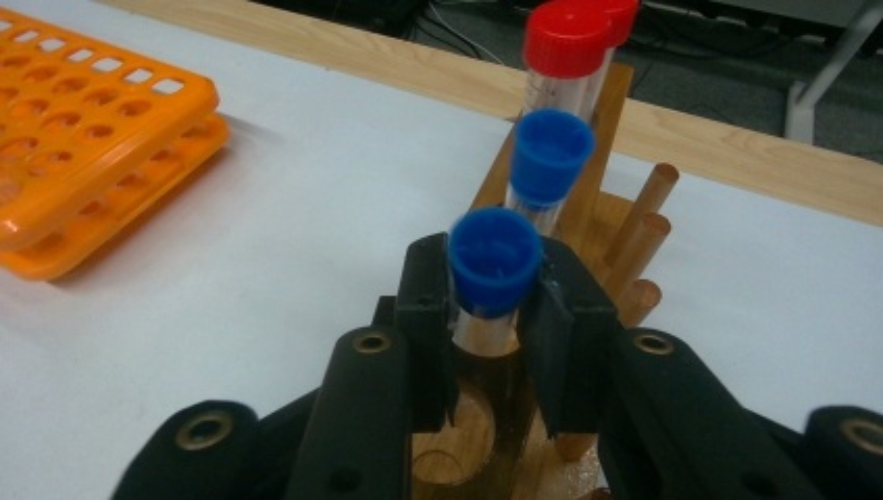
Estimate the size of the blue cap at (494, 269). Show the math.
Real size ~ 2.1 cm
Opposite edges: (494, 209), (494, 317)
Size in the image = 317 - 209 = 108 px
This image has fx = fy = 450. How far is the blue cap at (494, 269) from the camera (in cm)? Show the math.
Distance = focal length * real size / size in the image = 450 * 2.1 / 108 = 8.8 cm
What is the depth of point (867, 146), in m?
1.286
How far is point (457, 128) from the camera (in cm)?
29.5
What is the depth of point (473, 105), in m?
0.345
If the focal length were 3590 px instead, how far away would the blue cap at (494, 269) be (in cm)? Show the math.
Distance = focal length * real size / size in the image = 3590 * 2.1 / 108 = 69.8 cm
